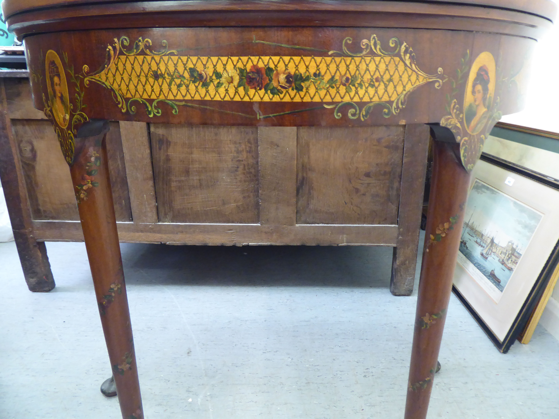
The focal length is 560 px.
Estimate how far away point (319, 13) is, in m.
0.722
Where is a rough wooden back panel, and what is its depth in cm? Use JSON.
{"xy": [206, 174], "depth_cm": 144.0}
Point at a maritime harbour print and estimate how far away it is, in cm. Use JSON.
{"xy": [495, 236], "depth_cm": 143.2}
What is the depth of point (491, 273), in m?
1.399
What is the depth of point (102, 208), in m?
0.922
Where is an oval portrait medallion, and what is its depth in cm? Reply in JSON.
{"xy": [479, 93], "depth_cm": 79.6}
